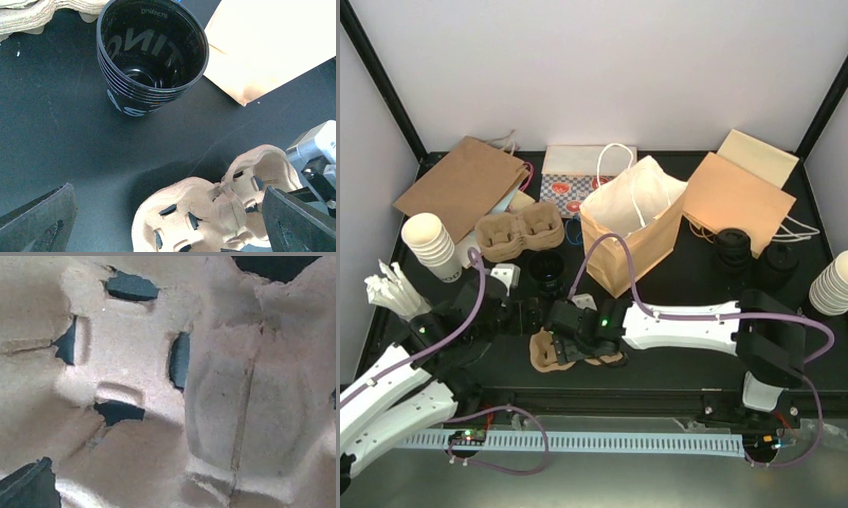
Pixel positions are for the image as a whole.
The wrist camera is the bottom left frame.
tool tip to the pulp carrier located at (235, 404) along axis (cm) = 1.6
